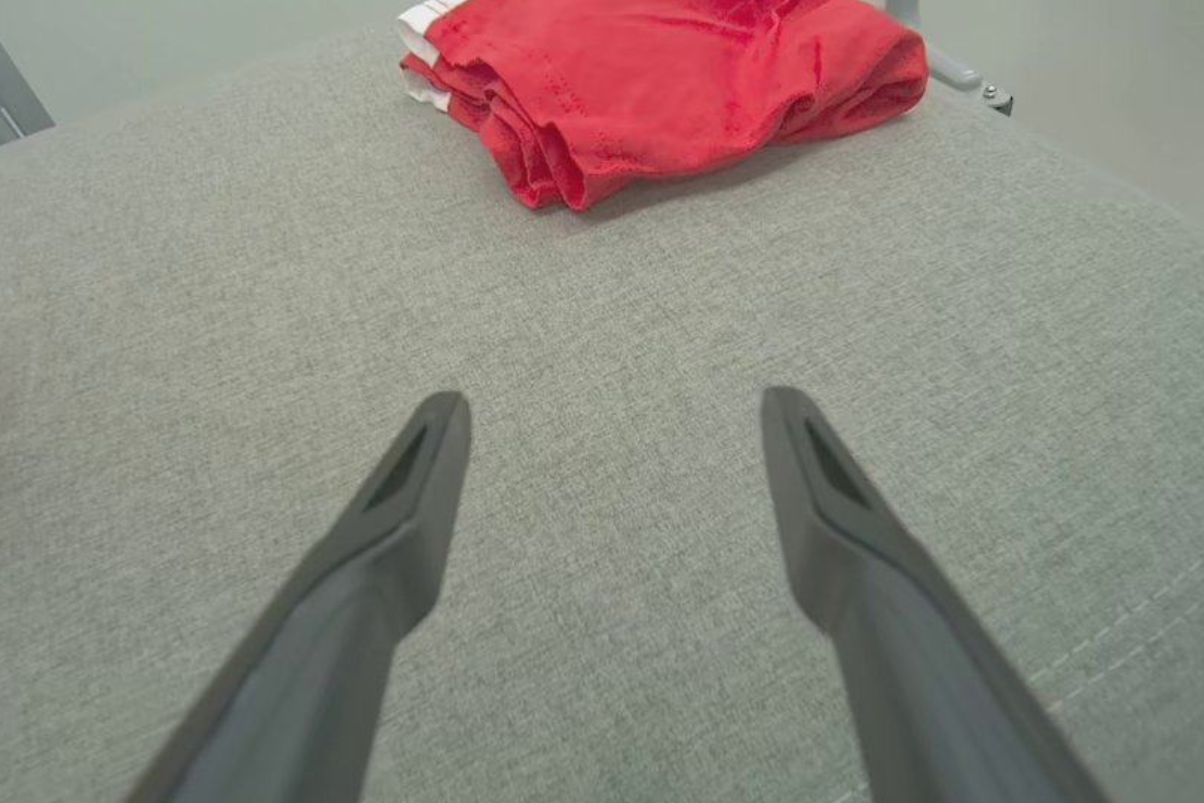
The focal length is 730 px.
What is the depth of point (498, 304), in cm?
22.7
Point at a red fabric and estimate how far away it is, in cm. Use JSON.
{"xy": [651, 60], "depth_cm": 25.9}
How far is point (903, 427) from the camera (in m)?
0.188
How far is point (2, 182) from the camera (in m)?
0.341
